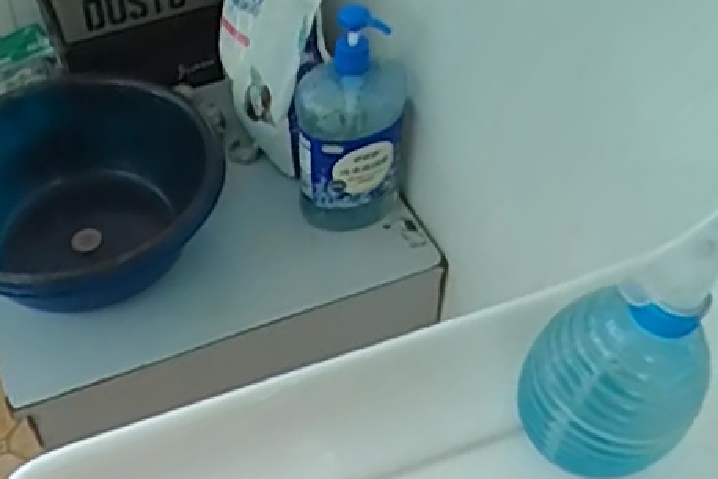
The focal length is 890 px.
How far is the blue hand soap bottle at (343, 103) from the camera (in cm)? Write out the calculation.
Edge pixels: (350, 4), (350, 230)
Real size ≈ 24.8 cm
Size in pixels = 230 − 4 = 226 px
Depth = focal length × real size / size in pixels = 890 × 24.8 / 226 = 97.7 cm
